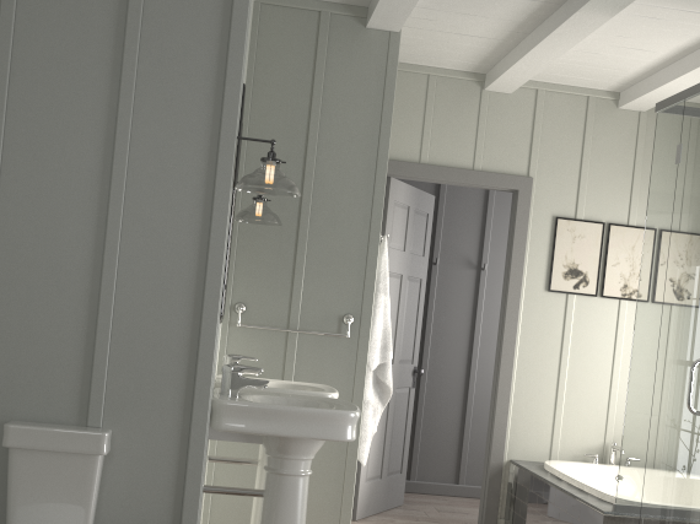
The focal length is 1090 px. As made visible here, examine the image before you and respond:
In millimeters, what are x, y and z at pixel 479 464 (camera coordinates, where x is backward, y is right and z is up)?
(-7882, 953, -1490)

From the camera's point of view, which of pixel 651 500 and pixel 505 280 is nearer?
pixel 651 500

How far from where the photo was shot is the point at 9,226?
11.8 feet

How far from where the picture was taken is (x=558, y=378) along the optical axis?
6.63 meters

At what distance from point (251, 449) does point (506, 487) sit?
6.32 feet

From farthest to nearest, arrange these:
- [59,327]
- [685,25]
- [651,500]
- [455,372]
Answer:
[455,372] > [685,25] > [651,500] > [59,327]

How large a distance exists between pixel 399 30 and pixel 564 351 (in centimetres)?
230

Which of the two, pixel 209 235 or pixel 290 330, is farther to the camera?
pixel 290 330

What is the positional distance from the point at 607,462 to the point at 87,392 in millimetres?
3996

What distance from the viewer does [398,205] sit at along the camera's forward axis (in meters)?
6.76

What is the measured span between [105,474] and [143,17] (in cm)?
152

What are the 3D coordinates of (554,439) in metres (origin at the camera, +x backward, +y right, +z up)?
(-6.60, 1.26, -1.10)

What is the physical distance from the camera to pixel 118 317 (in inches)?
142

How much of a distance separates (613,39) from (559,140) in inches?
45.0

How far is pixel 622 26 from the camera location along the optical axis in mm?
5360

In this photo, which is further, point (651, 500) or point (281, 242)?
point (281, 242)

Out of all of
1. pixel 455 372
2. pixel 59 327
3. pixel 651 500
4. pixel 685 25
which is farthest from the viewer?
pixel 455 372

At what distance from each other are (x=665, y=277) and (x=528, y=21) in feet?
5.10

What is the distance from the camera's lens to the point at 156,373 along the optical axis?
363cm

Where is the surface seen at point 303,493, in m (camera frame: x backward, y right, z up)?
(-4.03, -0.17, -0.87)

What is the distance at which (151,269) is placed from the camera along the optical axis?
3.64m

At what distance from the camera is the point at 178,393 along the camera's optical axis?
363cm

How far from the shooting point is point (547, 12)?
5.27 m
